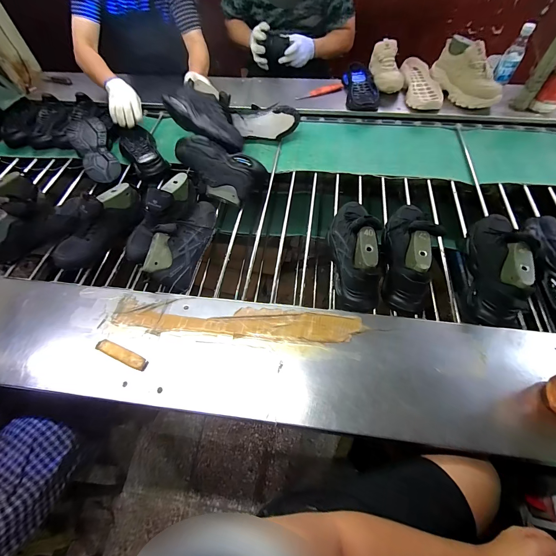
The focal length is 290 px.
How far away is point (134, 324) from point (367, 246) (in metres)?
0.537

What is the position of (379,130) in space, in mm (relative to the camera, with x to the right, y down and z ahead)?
(387, -561, 1106)

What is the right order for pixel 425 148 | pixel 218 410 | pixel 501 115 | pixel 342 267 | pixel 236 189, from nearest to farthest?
pixel 218 410
pixel 342 267
pixel 236 189
pixel 425 148
pixel 501 115

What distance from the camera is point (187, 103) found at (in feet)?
3.043

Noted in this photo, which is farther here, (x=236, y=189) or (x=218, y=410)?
(x=236, y=189)

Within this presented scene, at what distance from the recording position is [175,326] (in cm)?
64.3

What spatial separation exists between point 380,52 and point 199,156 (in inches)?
35.22

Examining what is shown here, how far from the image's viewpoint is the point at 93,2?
118.9cm

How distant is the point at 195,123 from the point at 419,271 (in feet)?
2.509

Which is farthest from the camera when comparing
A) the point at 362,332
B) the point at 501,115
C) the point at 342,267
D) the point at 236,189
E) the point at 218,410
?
the point at 501,115

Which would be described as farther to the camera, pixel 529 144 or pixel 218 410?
pixel 529 144

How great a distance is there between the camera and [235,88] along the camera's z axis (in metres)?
1.291

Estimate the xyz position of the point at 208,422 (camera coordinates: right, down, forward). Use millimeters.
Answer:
(-295, 616, 1242)

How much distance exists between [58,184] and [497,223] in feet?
4.535

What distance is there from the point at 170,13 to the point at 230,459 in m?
1.888

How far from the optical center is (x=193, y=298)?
2.267ft

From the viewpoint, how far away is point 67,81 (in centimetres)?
141.2

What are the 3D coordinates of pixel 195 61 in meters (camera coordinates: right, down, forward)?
(-0.345, -0.903, 1.209)

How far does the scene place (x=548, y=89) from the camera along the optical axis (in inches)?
41.32

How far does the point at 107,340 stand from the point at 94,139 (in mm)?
791

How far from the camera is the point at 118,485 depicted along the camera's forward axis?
1.135 meters

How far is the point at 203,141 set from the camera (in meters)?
0.888
